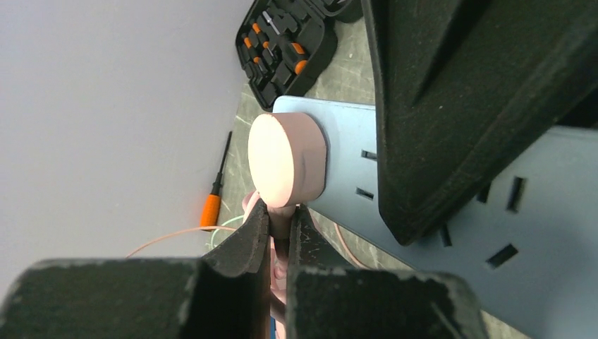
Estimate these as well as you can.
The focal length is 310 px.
How far would I have to move to get from the point at (90, 246) to the point at (148, 56) in a straight line? Answer in inches. Use a full sentence.
Answer:
The segment joining the point at (90, 246) and the point at (148, 56) has a length of 11.9 in.
Not the pixel distance, the real one: how far is the point at (132, 299) from the point at (556, 99)? Answer in inches. Use a full sentence.
Answer:
The real-world distance between the point at (132, 299) and the point at (556, 99) is approximately 2.6 in.
Give me the depth of the point at (556, 99). Answer in inches. Use a full sentence.
Answer:
As far as I can tell, the point at (556, 99) is 1.9 in from the camera.
Has the point at (148, 56) got more than 10 in of space between it and the camera? (yes/no)
Answer:
yes
How far apart, point to point, are the point at (69, 98) and the point at (314, 37)? Answer in inches. Use a full sentence.
Answer:
Between the point at (69, 98) and the point at (314, 37), the distance is 13.8 in.
Is the point at (314, 37) nearer than 30 in to the camera or not? (yes/no)
Answer:
yes
